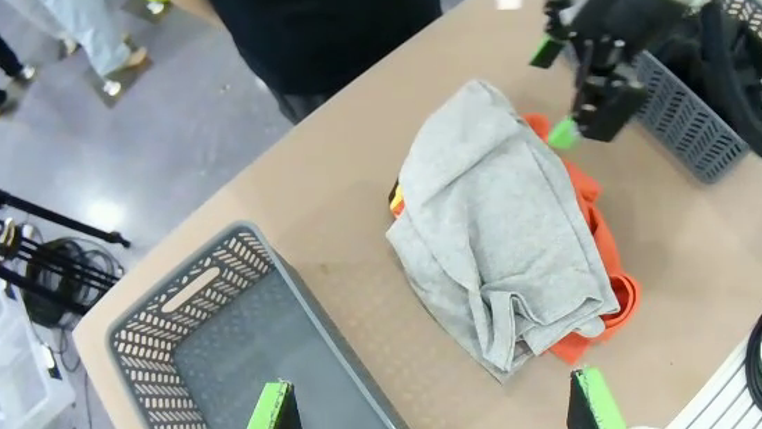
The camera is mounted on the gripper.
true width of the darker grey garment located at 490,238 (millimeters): 193
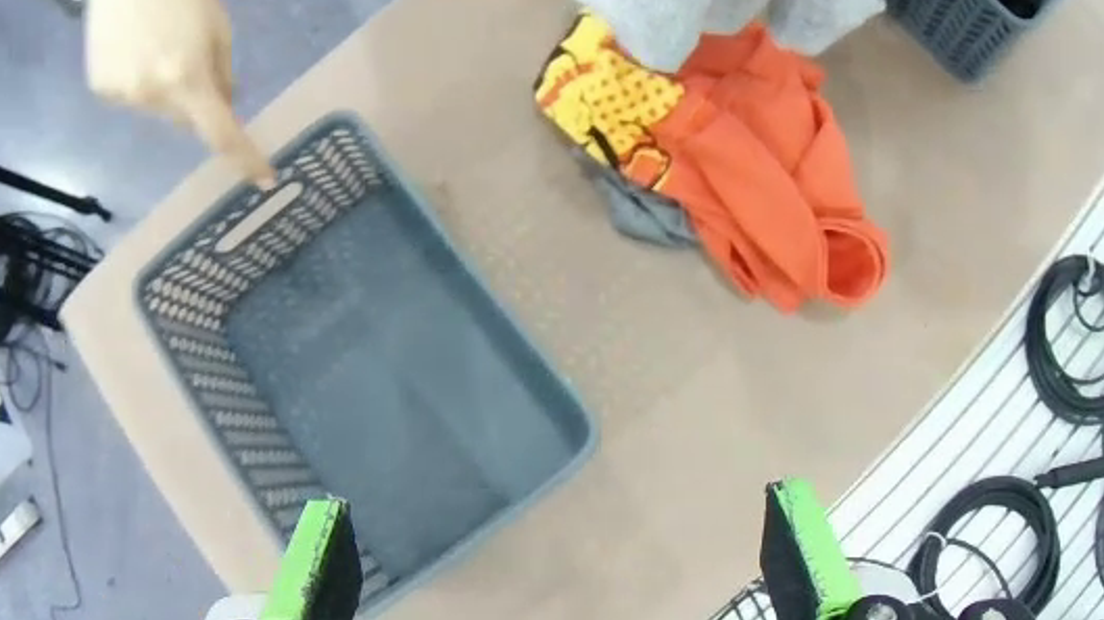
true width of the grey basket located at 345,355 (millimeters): 322
